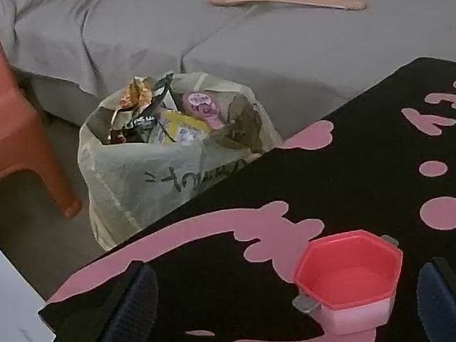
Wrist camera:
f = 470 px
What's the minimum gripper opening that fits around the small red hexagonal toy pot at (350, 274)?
about 6.3 cm
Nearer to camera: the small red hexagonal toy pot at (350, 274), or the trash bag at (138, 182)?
the small red hexagonal toy pot
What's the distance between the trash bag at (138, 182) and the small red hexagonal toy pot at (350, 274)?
about 27.6 cm
